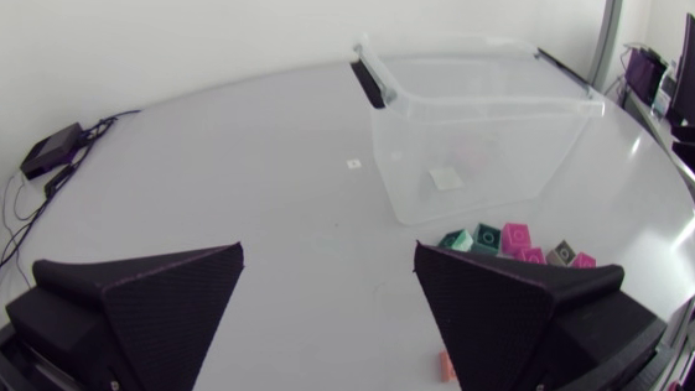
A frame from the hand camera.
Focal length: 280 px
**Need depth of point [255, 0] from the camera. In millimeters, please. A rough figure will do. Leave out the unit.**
485

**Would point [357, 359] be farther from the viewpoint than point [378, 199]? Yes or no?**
no

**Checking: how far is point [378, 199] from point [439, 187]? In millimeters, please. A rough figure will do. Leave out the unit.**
97

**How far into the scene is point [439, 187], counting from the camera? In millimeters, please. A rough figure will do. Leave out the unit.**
280

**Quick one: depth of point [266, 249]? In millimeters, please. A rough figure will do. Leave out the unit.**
312

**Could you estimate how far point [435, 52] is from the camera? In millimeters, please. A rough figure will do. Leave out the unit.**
326

